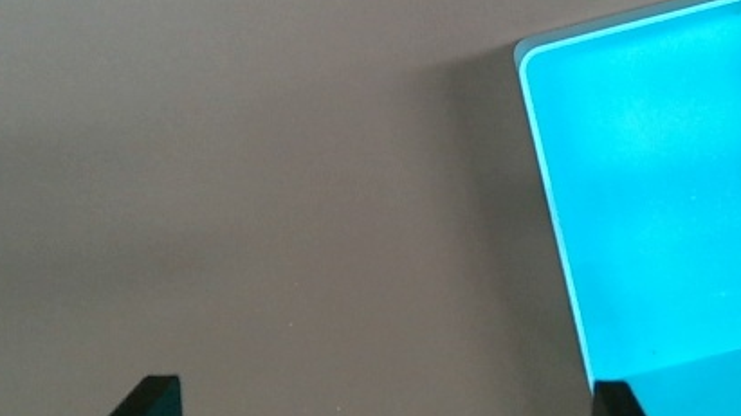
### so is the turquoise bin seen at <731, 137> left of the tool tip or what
no

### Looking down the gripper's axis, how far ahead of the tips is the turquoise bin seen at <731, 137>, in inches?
That'd be 14.8 in.

